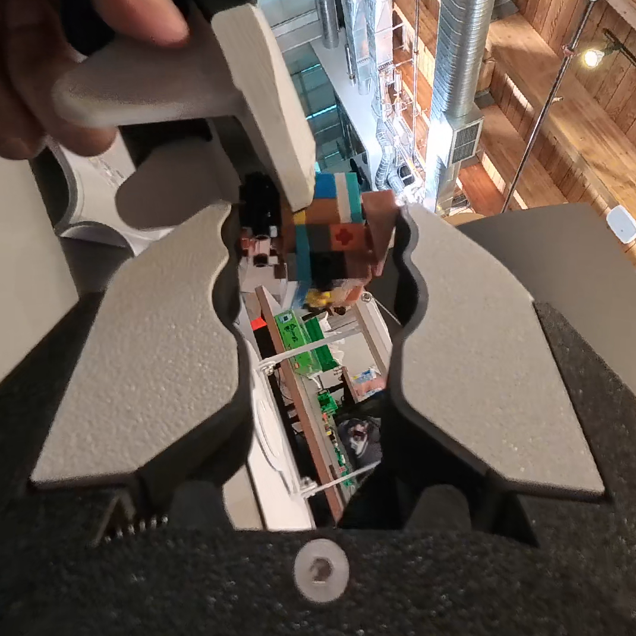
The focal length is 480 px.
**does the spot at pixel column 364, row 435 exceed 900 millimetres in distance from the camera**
Yes.

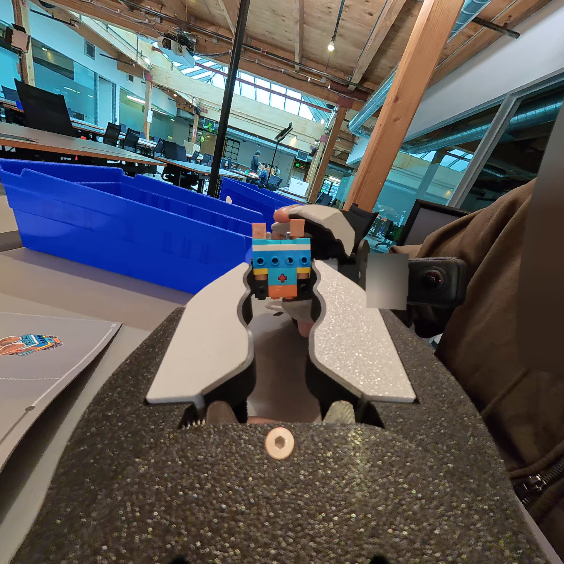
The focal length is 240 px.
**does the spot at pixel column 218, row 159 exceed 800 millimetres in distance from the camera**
Yes.

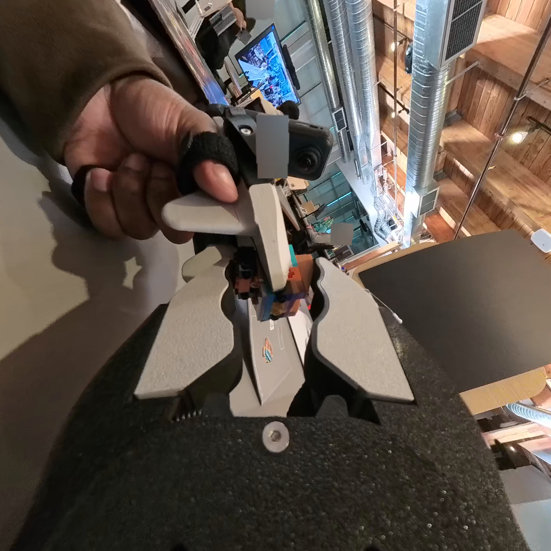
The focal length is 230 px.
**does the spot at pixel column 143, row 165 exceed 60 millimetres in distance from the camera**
Yes.

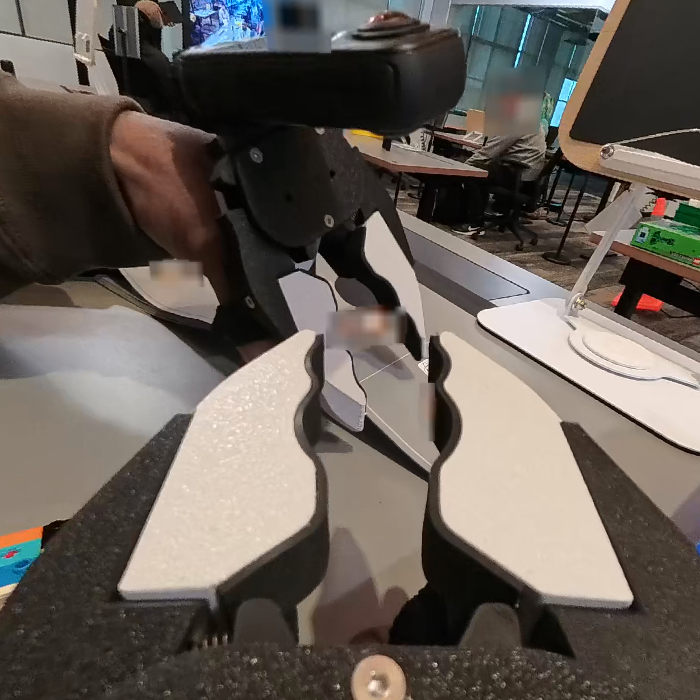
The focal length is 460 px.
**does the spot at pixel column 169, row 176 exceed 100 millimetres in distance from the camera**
Yes.

